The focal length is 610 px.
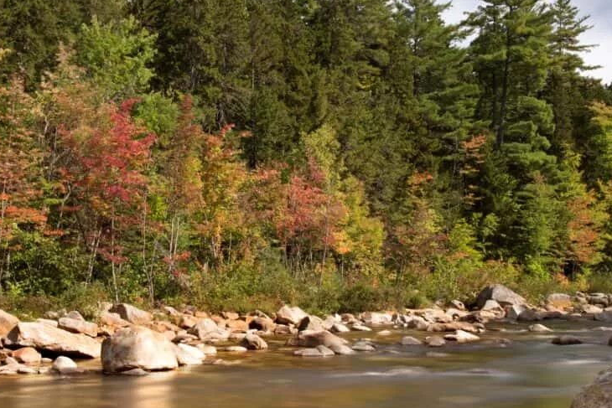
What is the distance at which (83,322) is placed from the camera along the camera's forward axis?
14.2 meters

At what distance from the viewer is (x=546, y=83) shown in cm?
4948

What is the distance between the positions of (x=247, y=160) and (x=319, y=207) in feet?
20.6

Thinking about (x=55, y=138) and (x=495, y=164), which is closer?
(x=55, y=138)

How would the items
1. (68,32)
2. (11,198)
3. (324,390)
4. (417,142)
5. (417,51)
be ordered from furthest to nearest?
(417,51), (417,142), (68,32), (11,198), (324,390)

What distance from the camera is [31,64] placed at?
28214 mm

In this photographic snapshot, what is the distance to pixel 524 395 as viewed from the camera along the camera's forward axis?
892cm

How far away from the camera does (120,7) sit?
119 feet

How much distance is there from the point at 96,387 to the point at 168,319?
8004 mm

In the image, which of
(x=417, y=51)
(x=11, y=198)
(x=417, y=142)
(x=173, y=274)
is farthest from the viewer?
(x=417, y=51)

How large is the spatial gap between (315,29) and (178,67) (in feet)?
42.8

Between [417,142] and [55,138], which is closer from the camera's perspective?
[55,138]

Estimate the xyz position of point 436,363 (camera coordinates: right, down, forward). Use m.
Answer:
(2.50, 3.09, 12.06)

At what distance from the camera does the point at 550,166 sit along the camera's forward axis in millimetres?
43493

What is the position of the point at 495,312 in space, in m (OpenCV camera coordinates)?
(7.18, 4.18, 24.05)

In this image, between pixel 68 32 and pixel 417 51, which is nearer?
pixel 68 32

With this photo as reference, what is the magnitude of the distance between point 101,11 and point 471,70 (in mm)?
28158

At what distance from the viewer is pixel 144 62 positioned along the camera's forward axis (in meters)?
30.5

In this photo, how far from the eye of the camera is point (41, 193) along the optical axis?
58.0 feet

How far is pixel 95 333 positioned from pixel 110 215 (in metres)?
5.64

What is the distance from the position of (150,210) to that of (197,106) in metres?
11.1

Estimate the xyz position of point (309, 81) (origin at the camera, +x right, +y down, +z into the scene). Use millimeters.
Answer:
(154, -6616, 33157)

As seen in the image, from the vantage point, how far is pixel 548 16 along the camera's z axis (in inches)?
1838
